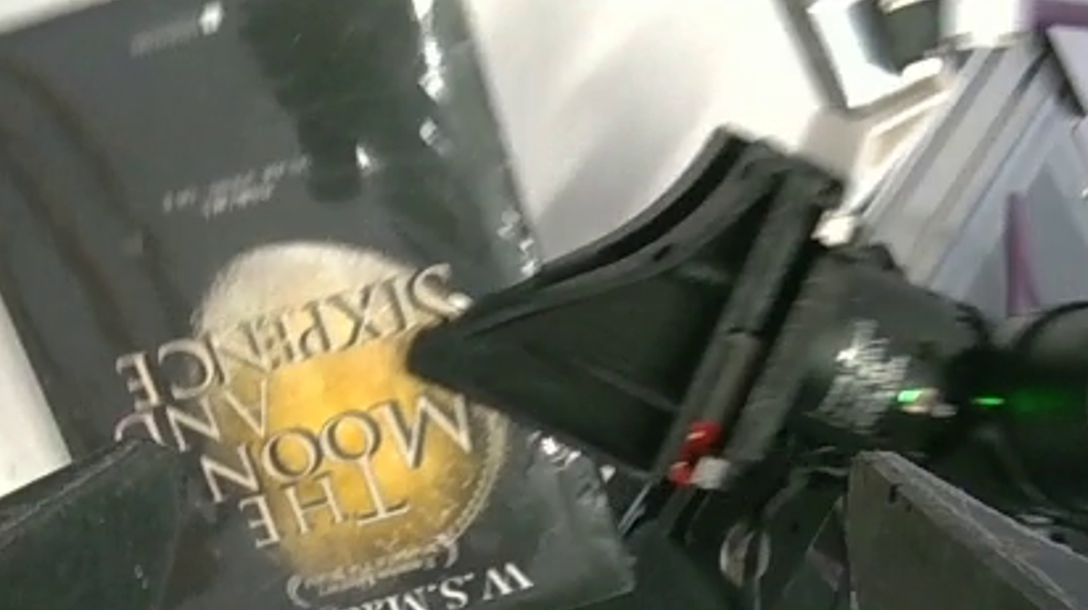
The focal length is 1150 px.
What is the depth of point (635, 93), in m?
0.498
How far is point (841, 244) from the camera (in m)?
0.306
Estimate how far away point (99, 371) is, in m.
0.327
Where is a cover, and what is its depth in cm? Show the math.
Position in the image: (223, 154)
Edge pixels: (46, 391), (529, 245)
Size in pixels = sqrt((529 - 46)^2 + (391 - 245)^2) = 505 px
Real size ≈ 14.5 cm
Depth = focal length * real size / size in pixels = 1150 * 14.5 / 505 = 33.0 cm
